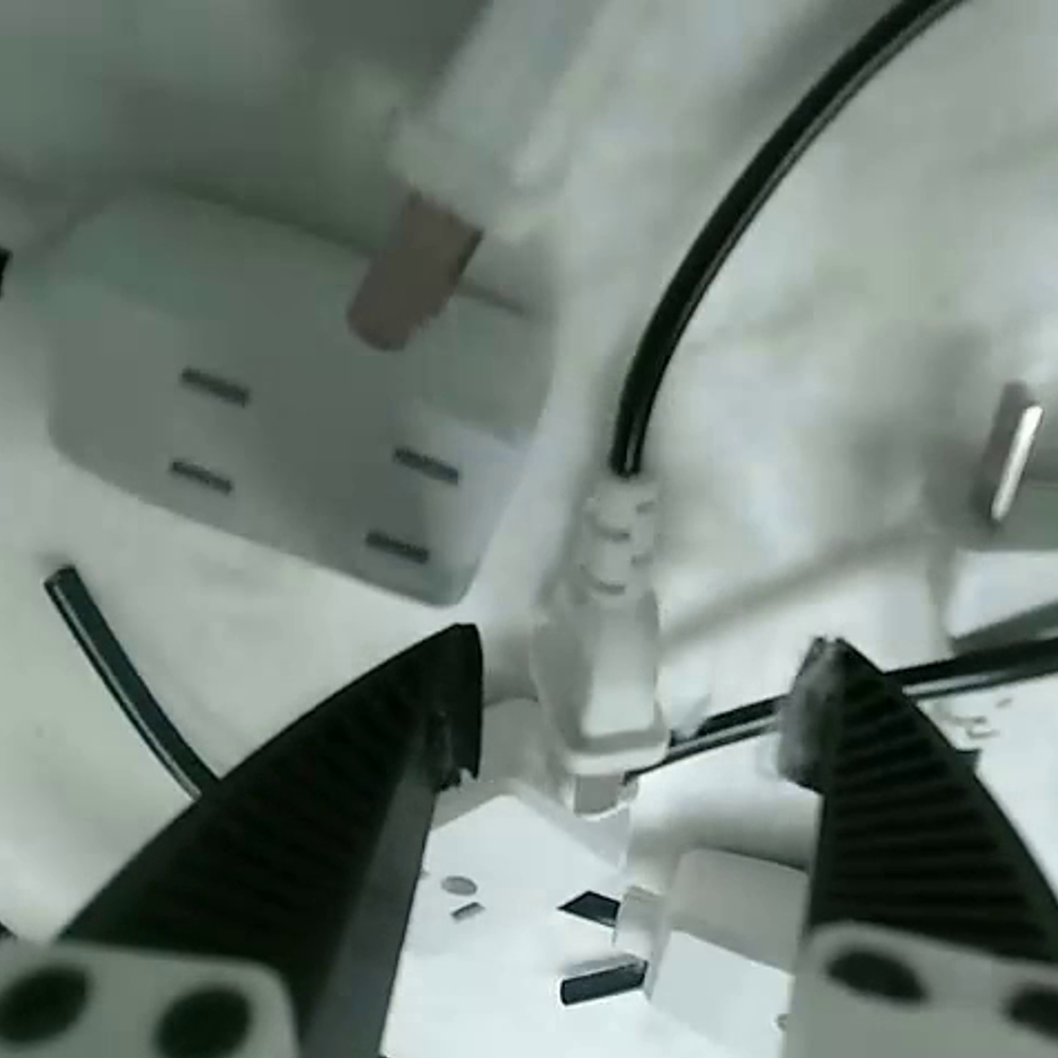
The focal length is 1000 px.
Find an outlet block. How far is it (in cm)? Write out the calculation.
Position in the image: (296, 425)
Endpoints: (209, 523), (313, 237)
Size in pixels = √((313 - 209)² + (523 - 237)²) = 304 px
Real size ≈ 3.2 cm
Distance from the camera = focal length · real size / size in pixels = 1000 · 3.2 / 304 = 10.5 cm
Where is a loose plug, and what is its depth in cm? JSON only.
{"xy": [1052, 559], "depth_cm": 10.4}
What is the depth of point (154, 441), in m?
0.103
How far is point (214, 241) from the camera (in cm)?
9.8
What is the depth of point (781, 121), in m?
0.091
